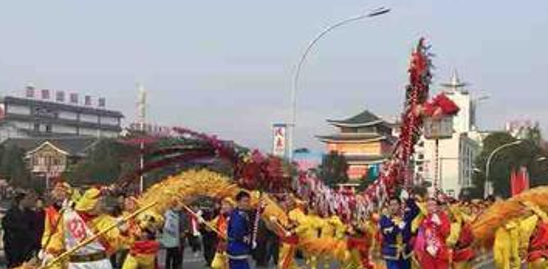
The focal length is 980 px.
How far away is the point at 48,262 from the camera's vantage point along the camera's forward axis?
32.7ft

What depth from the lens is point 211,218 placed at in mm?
22404

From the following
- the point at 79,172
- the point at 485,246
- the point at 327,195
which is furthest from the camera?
the point at 79,172

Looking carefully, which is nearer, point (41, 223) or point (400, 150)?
point (41, 223)

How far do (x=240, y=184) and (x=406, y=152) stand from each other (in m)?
5.46

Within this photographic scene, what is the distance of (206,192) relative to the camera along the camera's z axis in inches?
607

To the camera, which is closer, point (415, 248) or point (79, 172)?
point (415, 248)

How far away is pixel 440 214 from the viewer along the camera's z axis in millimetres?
13330

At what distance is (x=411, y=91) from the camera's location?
20412 mm

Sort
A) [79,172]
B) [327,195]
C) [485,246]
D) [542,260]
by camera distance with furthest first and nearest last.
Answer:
[79,172], [327,195], [485,246], [542,260]

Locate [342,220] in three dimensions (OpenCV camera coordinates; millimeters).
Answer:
(1291, 1609, 18362)

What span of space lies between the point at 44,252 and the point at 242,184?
6415 mm

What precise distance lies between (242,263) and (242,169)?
3.75m

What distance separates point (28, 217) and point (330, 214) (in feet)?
18.2

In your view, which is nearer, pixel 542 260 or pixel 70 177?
pixel 542 260

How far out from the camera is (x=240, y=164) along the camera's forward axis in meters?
16.5

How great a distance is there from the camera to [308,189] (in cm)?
1828

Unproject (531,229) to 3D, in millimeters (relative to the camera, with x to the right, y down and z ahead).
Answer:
(3423, 1264, 12998)

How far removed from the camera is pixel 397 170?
67.5 feet

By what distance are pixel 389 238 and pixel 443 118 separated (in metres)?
7.00

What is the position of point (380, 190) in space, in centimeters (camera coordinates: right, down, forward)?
(221, 118, 2040)

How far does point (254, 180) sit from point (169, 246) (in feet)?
14.5

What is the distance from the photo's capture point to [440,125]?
20.3 metres
